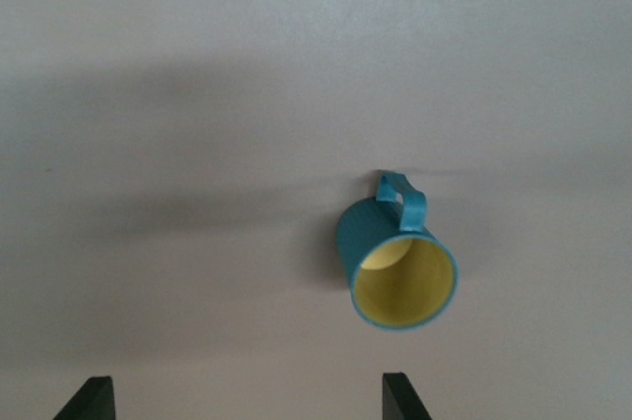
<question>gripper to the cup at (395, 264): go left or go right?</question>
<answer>right</answer>
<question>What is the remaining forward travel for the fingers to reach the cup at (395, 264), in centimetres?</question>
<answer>27.3 centimetres</answer>
